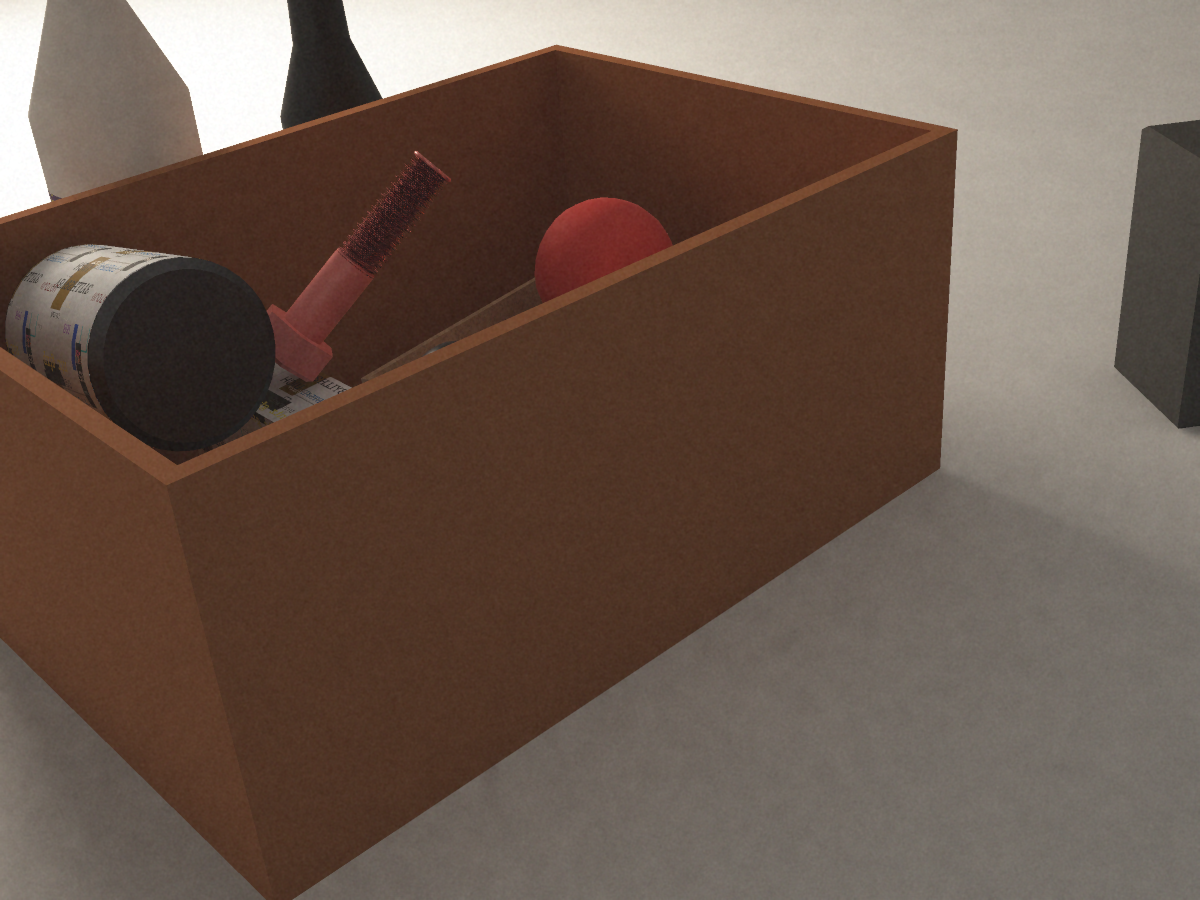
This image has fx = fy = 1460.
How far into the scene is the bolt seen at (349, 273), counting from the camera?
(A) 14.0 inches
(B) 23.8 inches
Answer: (B)
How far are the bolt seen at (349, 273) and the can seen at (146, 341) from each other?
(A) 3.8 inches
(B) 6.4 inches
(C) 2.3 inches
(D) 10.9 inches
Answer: (A)
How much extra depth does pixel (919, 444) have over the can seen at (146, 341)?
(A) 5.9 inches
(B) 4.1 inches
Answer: (A)
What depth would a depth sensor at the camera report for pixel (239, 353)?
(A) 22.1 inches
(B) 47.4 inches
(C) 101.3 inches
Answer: (A)
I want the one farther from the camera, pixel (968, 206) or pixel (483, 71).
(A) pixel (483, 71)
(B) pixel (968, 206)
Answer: (B)
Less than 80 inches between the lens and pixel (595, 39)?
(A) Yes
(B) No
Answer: (A)
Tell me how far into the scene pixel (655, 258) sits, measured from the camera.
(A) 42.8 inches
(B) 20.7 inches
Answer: (B)
